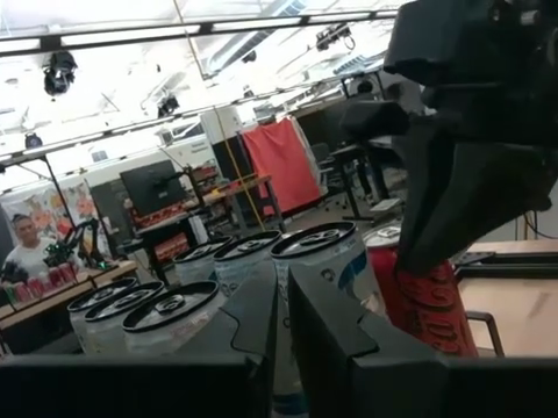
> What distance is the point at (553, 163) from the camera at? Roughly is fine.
0.19 m
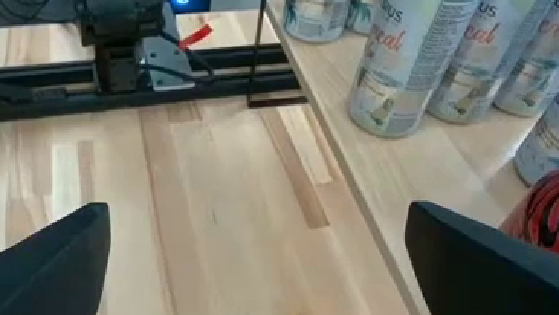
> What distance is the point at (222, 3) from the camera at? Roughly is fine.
2.27 m
